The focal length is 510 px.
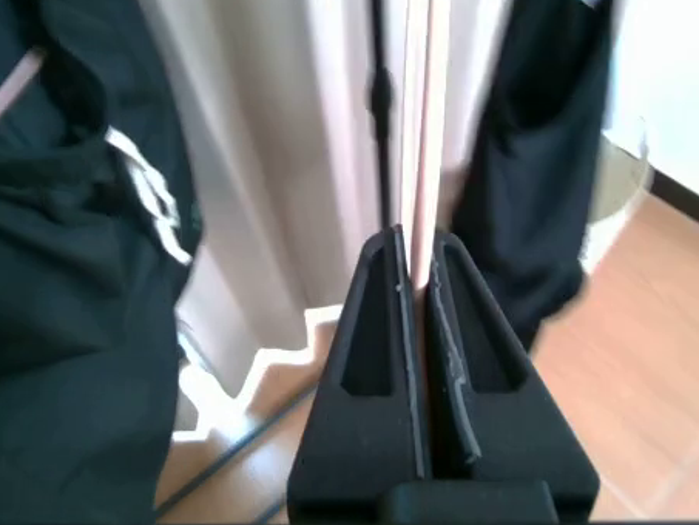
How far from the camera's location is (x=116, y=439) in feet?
1.547

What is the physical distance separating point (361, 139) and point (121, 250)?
1.944 ft

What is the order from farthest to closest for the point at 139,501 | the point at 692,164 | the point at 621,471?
the point at 692,164
the point at 621,471
the point at 139,501

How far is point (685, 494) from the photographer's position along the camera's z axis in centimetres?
101.5

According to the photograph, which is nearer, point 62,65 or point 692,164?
point 62,65

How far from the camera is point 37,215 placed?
0.338 meters

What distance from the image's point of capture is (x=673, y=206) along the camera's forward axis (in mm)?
1433

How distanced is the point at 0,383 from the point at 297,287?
77.1 cm

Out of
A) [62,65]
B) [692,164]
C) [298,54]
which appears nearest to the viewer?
[62,65]

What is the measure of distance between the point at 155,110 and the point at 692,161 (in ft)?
4.657

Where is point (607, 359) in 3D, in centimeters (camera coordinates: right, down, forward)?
(63.9, 23.9, 120.1)

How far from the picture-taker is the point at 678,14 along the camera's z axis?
3.819 ft

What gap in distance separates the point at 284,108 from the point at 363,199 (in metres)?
0.346

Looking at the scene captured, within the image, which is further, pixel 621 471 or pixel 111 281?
pixel 621 471

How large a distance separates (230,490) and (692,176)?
1453 millimetres

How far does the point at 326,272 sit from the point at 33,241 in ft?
2.749

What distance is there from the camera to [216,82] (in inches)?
25.64

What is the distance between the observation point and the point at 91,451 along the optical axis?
0.442m

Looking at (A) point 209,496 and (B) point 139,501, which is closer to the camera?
(B) point 139,501

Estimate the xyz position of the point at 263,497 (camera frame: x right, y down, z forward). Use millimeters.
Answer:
(-188, 516, 1099)

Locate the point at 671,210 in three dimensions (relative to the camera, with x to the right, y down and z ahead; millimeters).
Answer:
(967, -156, 1442)

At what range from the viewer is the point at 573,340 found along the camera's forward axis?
4.065 feet

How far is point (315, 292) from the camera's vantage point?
1.187 meters
